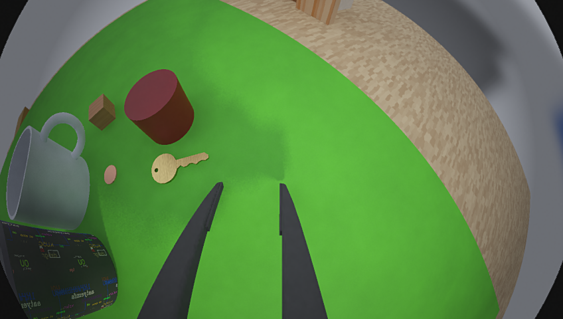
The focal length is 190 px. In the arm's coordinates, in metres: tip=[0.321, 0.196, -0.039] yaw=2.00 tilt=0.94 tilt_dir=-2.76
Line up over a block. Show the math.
Block: pixel (101, 112)
Spot straight below the gripper: (251, 186)
Gap right in the picture ≈ -0.169 m
Gap up in the picture ≈ 0.060 m
Picture right, in the arm's axes = (cos(yaw), sin(yaw)) = (cos(2.00), sin(2.00)) = (-0.416, 0.909)
Picture up, in the arm's axes = (-sin(yaw), cos(yaw)) = (-0.909, -0.416)
Move = gap right × picture right + gap up × picture up = -0.169 × (-0.416, 0.909) + 0.060 × (-0.909, -0.416) = (0.016, -0.179) m
New position = tip + move = (0.321, 0.196) + (0.016, -0.179) = (0.337, 0.017) m
Length of the move = √(0.016² + (-0.179)²) = 0.180 m
Lined up before the move (within 0.02 m)? 0.180 ≥ 0.02, so no
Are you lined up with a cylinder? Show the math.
Cylinder: pixel (160, 107)
Spot straight below the gripper: (251, 186)
Gap right in the picture ≈ -0.065 m
Gap up in the picture ≈ 0.042 m
Picture right, in the arm's axes = (cos(yaw), sin(yaw)) = (cos(2.00), sin(2.00)) = (-0.416, 0.909)
Picture up, in the arm's axes = (-sin(yaw), cos(yaw)) = (-0.909, -0.416)
Move = gap right × picture right + gap up × picture up = -0.065 × (-0.416, 0.909) + 0.042 × (-0.909, -0.416) = (-0.011, -0.077) m
New position = tip + move = (0.321, 0.196) + (-0.011, -0.077) = (0.310, 0.119) m
Length of the move = √((-0.011)² + (-0.077)²) = 0.078 m
Lined up (within 0.02 m)? 0.078 ≥ 0.02, so no
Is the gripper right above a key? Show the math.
Key: pixel (172, 166)
Spot straight below the gripper: (251, 186)
Gap right in the picture ≈ -0.067 m
Gap up in the picture ≈ 0.012 m
Picture right, in the arm's axes = (cos(yaw), sin(yaw)) = (cos(2.00), sin(2.00)) = (-0.416, 0.909)
Picture up, in the arm's axes = (-sin(yaw), cos(yaw)) = (-0.909, -0.416)
Move = gap right × picture right + gap up × picture up = -0.067 × (-0.416, 0.909) + 0.012 × (-0.909, -0.416) = (0.017, -0.066) m
New position = tip + move = (0.321, 0.196) + (0.017, -0.066) = (0.338, 0.130) m
Length of the move = √(0.017² + (-0.066)²) = 0.068 m
Lined up (within 0.02 m)? 0.068 ≥ 0.02, so no
